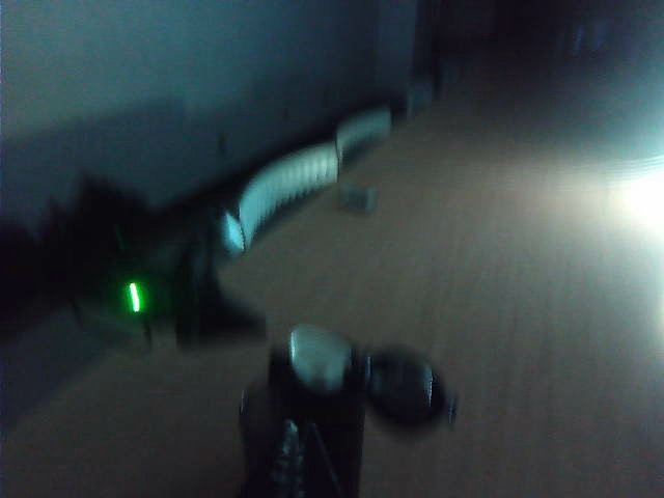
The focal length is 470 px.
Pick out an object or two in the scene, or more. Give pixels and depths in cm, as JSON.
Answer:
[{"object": "thermos", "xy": [316, 364], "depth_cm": 30.7}]

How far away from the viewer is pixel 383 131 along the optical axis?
1.684m

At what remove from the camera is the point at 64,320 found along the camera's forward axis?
77.47 inches

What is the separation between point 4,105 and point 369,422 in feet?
6.780

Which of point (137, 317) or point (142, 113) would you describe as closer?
point (137, 317)

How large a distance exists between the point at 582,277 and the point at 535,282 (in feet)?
0.292

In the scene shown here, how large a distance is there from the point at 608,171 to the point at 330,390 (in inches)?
50.29

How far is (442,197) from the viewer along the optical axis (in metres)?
1.139

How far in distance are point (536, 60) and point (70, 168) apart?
3.042 m

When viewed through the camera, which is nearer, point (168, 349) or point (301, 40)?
point (168, 349)

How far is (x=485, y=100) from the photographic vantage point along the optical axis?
2.177 m

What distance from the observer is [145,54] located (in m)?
2.487

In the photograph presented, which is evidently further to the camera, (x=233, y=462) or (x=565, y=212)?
(x=565, y=212)

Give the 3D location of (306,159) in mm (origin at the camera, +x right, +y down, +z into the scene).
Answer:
(-84, -236, 1261)

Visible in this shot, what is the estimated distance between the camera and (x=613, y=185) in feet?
3.967

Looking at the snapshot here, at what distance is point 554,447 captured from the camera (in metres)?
0.502

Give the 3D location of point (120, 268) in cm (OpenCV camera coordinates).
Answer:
(-19.7, 1.9, 43.0)

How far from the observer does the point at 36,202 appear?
208.7 cm
